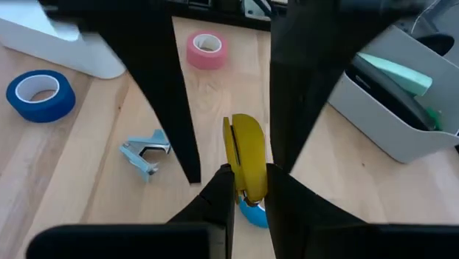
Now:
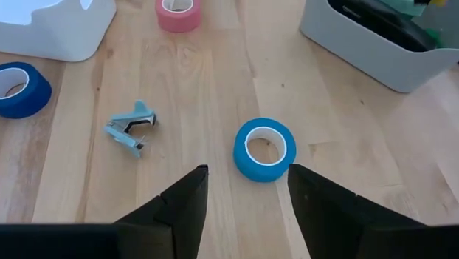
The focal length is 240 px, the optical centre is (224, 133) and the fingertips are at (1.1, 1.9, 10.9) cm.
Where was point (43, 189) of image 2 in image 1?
[48, 198]
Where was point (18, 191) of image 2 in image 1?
[23, 195]
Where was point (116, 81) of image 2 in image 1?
[138, 104]
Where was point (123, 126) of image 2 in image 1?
[138, 149]
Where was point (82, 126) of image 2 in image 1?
[98, 142]
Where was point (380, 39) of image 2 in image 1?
[385, 110]
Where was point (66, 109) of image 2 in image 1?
[86, 121]
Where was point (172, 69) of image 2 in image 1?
[192, 101]
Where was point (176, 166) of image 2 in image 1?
[182, 196]
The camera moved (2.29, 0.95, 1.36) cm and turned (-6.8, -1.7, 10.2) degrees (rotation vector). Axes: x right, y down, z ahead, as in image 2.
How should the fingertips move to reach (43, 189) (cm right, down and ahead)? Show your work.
In image 1: (48, 198)
Lens distortion: small
With the camera's turn undone = (48, 198) rotated by (6.8, 1.7, -10.2) degrees = (75, 195)
Disparity in x = 75 − 43 = 32 px
Pixels from centre = 75 − 224 = -149 px
Depth = (focal length × move right − pixels from centre × move ahead) ÷ disparity = (240 × 2.29 − (-149) × 1.36) ÷ 32 = (549.6 − (-202.64)) ÷ 32 = 752.24 ÷ 32 = 23.5 cm
Right of the camera ≈ -18.0 cm
Down from the camera ≈ 5.6 cm
From the fingertips = (right, down, depth) − fingertips = (-18.0, 5.6, 23.5) − (1.1, 1.9, 10.9) = (-19.1, 3.7, 12.6) cm
Would closing now pinch that exact spot? no
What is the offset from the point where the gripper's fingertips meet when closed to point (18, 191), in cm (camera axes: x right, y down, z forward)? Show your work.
In image 1: (23, 195)
Lens distortion: small
With the camera's turn undone = (23, 195) rotated by (6.8, 1.7, -10.2) degrees = (51, 196)
Disparity in x = 51 − 18 = 33 px
Pixels from centre = 51 − 224 = -173 px
Depth = (focal length × move right − pixels from centre × move ahead) ÷ disparity = (240 × 2.29 − (-173) × 1.36) ÷ 33 = (549.6 − (-235.28)) ÷ 33 = 784.88 ÷ 33 = 23.8 cm
Right of the camera ≈ -20.7 cm
Down from the camera ≈ 5.8 cm
From the fingertips = (right, down, depth) − fingertips = (-20.7, 5.8, 23.8) − (1.1, 1.9, 10.9) = (-21.8, 3.9, 12.9) cm
Would closing now pinch that exact spot? no
